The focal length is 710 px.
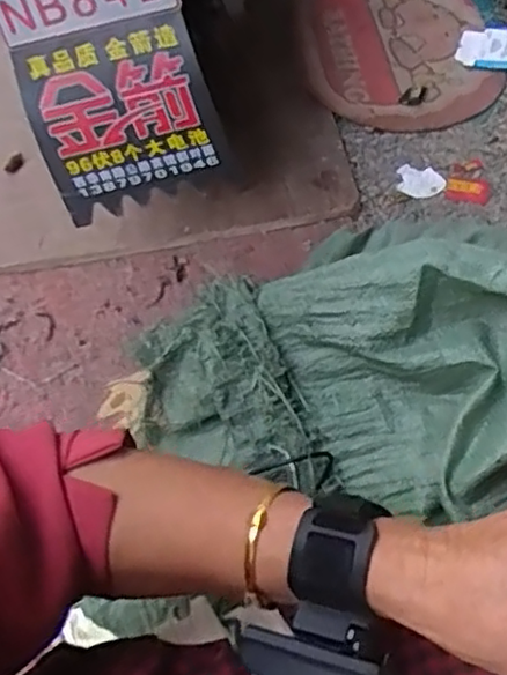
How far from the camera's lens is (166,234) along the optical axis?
105.4 cm

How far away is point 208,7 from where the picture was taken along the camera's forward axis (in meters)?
0.984

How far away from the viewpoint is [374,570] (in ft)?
0.973

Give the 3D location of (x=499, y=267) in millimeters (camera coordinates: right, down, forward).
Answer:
(186, -53, 511)

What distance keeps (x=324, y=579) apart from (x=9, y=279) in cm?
83.8

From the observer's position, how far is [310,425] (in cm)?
56.7

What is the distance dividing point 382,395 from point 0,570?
13.07 inches

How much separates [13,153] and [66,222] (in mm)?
174

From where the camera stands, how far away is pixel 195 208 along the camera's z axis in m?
1.051

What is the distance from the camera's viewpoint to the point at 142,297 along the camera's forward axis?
1.022 m

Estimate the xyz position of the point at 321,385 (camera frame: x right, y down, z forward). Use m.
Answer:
(0.057, 0.036, 0.579)

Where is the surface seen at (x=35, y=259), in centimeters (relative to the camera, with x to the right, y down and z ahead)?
(-29.1, -11.5, 104.8)

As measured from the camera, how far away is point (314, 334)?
0.570m

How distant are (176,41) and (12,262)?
400 millimetres

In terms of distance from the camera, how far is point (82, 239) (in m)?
1.054

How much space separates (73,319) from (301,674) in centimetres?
76.0

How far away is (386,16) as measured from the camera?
52.89 inches
